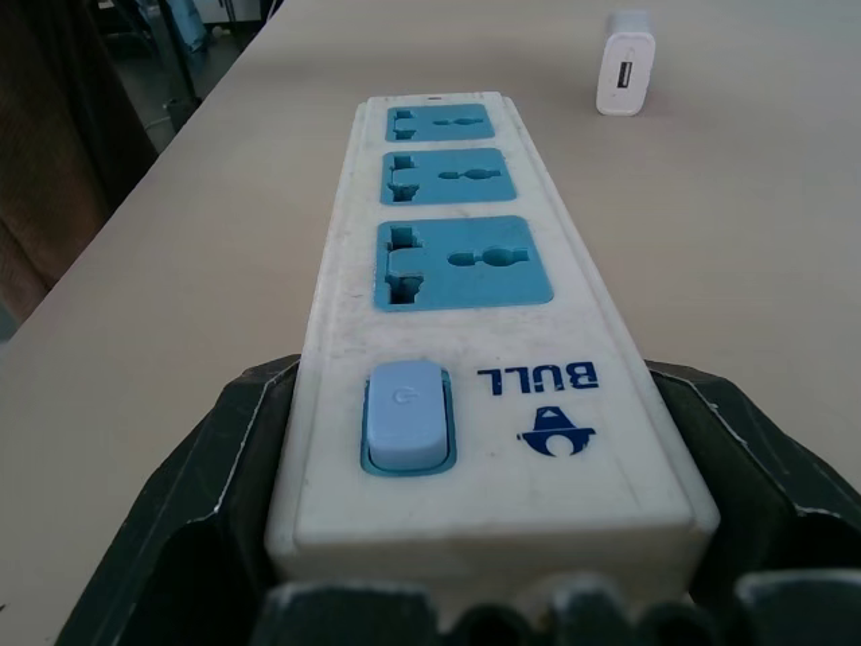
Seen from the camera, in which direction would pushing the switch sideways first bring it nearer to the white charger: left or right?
Right
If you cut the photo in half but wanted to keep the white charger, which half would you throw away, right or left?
Left
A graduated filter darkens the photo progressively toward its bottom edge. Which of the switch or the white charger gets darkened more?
The switch
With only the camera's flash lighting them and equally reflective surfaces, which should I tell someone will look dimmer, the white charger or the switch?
The white charger
